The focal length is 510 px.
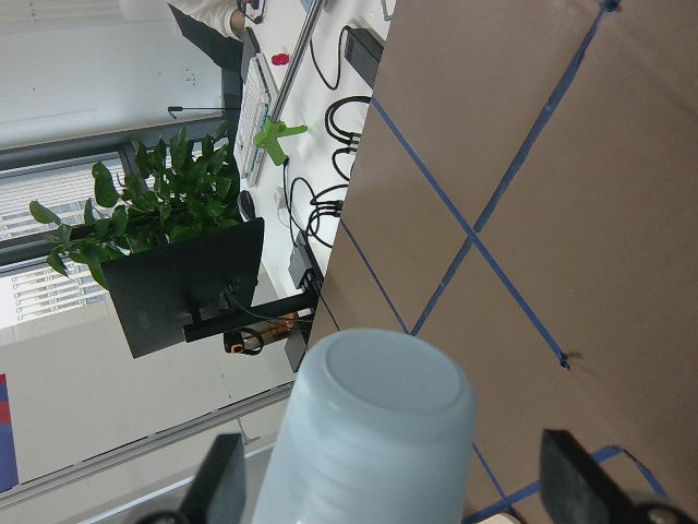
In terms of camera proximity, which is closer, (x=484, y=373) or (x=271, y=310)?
(x=484, y=373)

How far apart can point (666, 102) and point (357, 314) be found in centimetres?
62.9

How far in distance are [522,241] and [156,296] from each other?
0.828 meters

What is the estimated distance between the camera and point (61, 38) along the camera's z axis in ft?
10.258

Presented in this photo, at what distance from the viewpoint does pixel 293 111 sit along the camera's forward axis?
1.106m

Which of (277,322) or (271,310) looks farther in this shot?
(277,322)

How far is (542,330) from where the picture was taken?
49.2 cm

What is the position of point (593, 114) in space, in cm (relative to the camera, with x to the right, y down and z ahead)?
(18.3, -11.2, 38.2)

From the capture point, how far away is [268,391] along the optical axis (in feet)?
4.435

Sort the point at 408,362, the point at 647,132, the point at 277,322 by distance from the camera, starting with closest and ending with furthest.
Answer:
the point at 408,362 → the point at 647,132 → the point at 277,322

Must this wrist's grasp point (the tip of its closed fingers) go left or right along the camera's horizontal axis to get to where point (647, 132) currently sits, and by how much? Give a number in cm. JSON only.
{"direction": "right", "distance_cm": 19.2}

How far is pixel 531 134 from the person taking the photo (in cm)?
43.9

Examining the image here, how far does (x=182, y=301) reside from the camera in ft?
3.728

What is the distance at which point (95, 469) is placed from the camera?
118.2 centimetres

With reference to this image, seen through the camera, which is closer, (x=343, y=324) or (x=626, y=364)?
(x=626, y=364)

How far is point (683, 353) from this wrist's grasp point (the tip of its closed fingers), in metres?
0.311

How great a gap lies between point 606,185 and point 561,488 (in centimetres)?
31.5

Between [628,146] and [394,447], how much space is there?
1.053 ft

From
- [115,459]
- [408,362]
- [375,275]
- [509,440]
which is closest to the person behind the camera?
[408,362]

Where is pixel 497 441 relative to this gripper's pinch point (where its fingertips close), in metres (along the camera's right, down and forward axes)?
(0.165, 0.158, 0.450)

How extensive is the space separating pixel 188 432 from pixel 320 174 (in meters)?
0.721

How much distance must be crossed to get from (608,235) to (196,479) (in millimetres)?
373

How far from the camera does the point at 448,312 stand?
2.068ft

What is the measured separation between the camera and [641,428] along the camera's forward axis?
418 mm

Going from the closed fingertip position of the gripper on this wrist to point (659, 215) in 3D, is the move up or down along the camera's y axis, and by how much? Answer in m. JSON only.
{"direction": "up", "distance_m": 0.090}

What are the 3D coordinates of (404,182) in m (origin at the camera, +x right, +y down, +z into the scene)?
(0.067, -0.100, 0.644)

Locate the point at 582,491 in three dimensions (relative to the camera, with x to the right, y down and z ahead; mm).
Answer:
(54, 54, 119)
